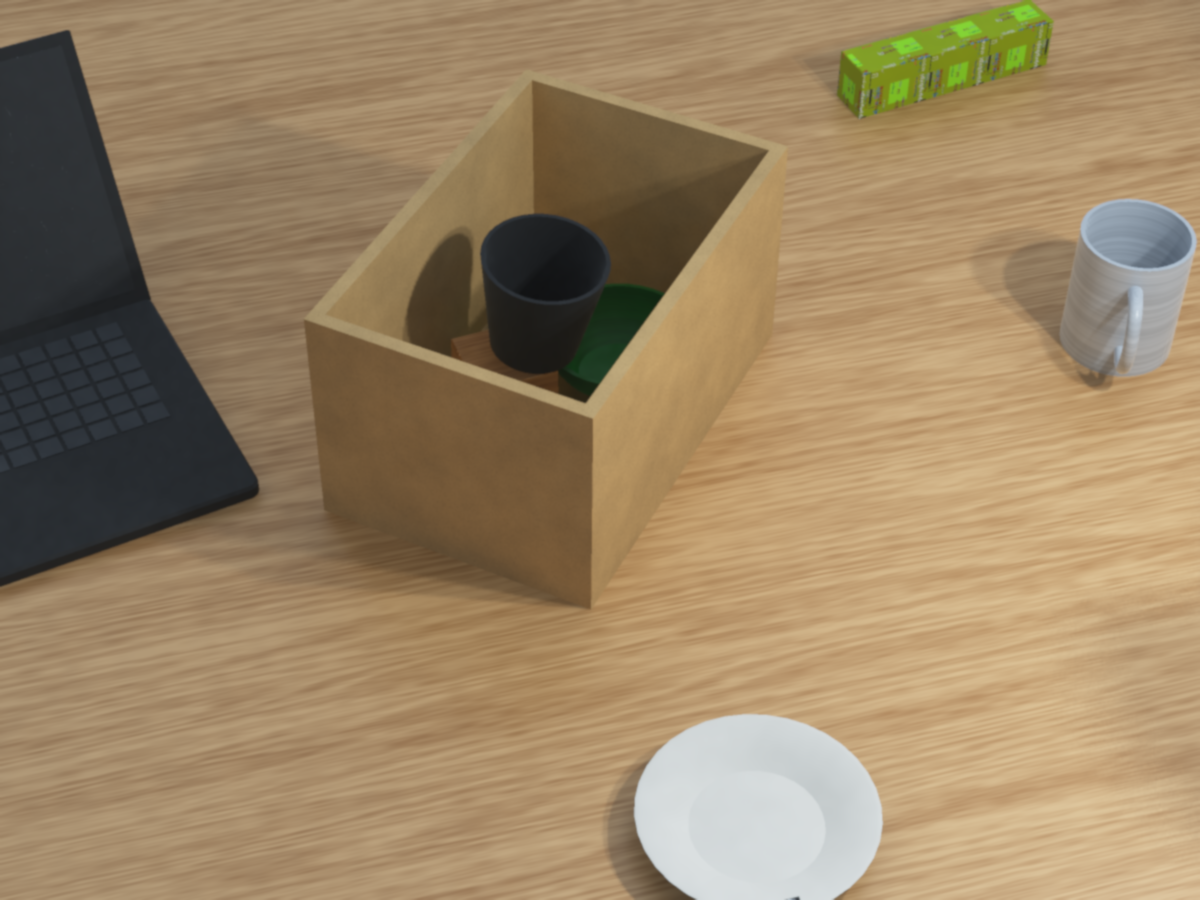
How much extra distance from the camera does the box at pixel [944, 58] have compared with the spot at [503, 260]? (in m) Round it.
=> 0.3 m
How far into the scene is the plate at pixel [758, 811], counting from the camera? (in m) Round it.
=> 1.3 m
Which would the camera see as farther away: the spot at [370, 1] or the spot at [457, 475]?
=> The spot at [370, 1]
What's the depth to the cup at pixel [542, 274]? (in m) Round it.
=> 1.6 m
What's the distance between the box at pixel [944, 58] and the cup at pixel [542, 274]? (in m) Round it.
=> 0.5 m
